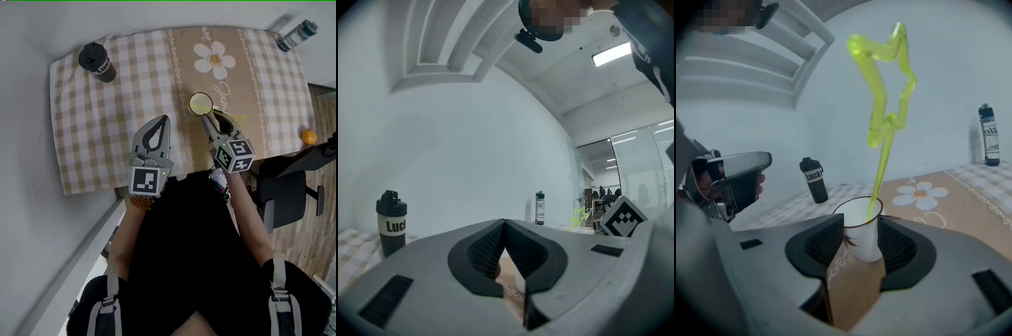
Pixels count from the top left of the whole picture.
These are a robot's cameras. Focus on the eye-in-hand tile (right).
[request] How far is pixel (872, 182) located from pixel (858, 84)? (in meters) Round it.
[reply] 0.56 meters
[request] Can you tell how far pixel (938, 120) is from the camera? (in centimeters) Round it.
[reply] 30 centimeters
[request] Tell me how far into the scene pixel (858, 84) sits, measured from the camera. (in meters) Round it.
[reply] 0.45 meters
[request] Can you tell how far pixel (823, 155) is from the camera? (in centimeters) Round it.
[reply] 68 centimeters
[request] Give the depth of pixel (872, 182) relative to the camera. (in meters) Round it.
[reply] 0.52 meters
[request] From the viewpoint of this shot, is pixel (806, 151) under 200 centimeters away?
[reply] yep
